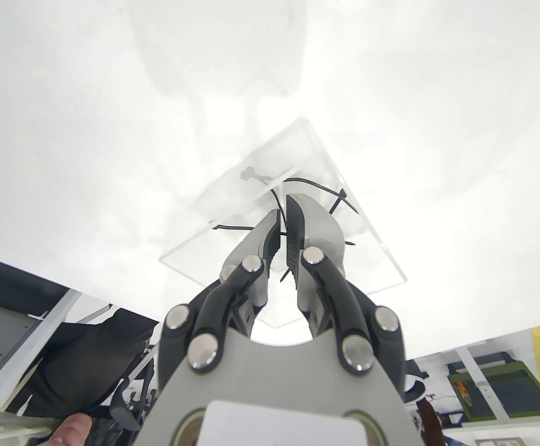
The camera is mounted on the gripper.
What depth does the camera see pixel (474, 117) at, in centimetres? 8.9 centimetres
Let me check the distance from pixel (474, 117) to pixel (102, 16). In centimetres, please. 16.7 centimetres
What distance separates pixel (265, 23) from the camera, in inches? 2.9 inches
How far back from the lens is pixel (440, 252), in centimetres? 15.3 centimetres
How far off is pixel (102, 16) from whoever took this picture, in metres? 0.076 metres
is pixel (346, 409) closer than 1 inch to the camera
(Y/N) N
